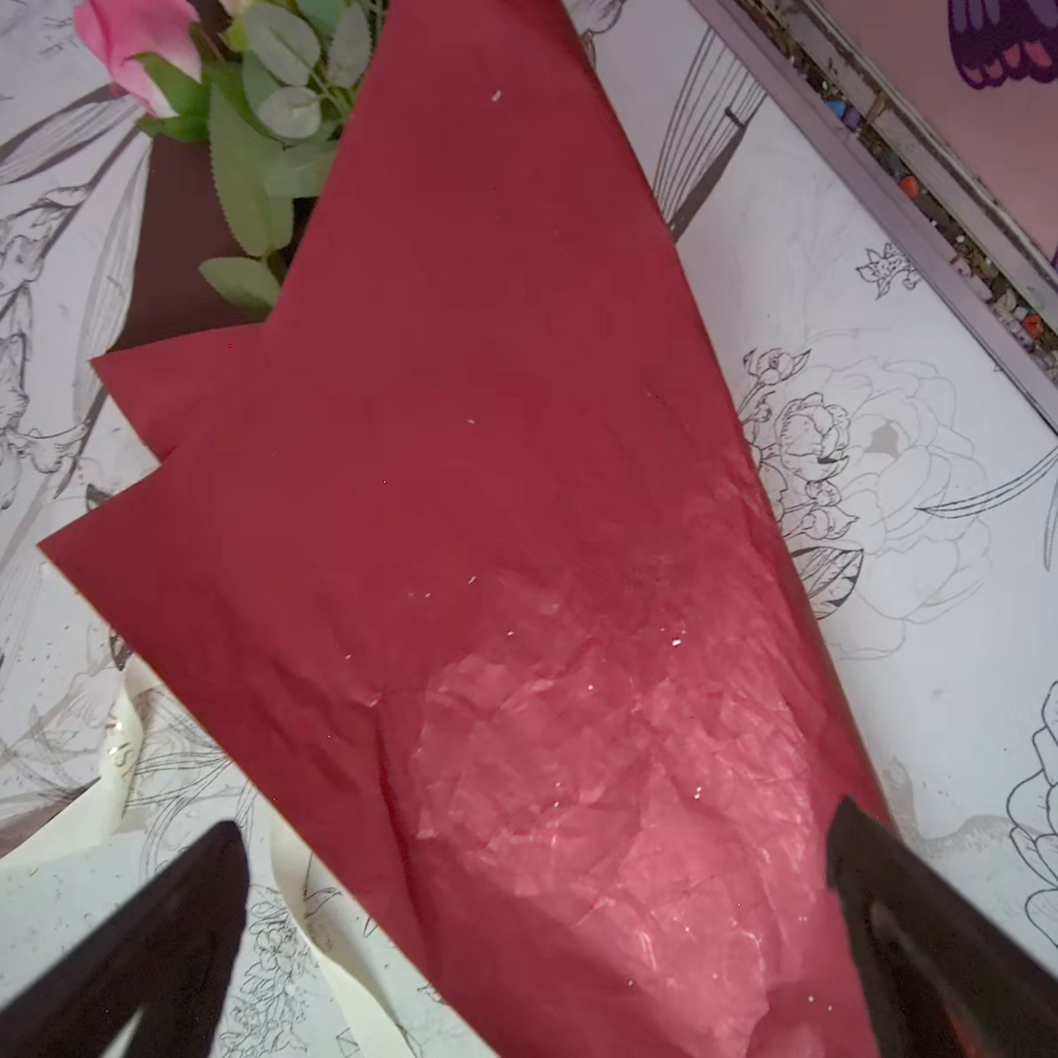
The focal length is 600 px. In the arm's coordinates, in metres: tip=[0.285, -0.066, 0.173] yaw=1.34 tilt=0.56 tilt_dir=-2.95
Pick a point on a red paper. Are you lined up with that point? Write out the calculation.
Red paper: pixel (443, 567)
Spot straight below the gripper: (612, 684)
Error right in the image ~ -0.062 m
Error up in the image ~ 0.037 m
Image right, in the arm's axes = (cos(yaw), sin(yaw)) = (cos(1.34), sin(1.34)) = (0.229, 0.973)
Image up, in the arm's axes = (-sin(yaw), cos(yaw)) = (-0.973, 0.229)
Move = error right * image right + error up * image up = -0.062 * (0.229, 0.973) + 0.037 * (-0.973, 0.229) = (-0.050, -0.052) m
Target = tip + move = (0.285, -0.066) + (-0.050, -0.052) = (0.235, -0.118) m
Distance to move = sqrt((-0.050)**2 + (-0.052)**2) = 0.072 m
Lined up (within 0.02 m)? 0.072 >= 0.02, so no
